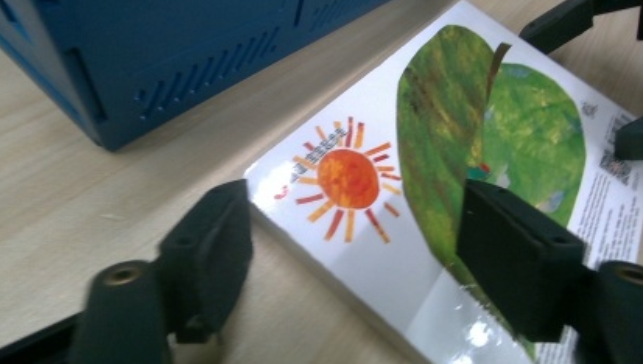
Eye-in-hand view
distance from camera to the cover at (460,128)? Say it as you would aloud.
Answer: one hundred forty-two millimetres
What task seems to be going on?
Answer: The gripper seems to be reaching to pick up a book lying beside a blue container.
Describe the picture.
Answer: Black gripper fingers hover over a white book illustrated with an orange sun and green leaf, lying on a light wooden surface next to a blue plastic container.
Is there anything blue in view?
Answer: Yes, there is a blue plastic container at the top left.
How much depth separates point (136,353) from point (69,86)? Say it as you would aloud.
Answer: forty millimetres
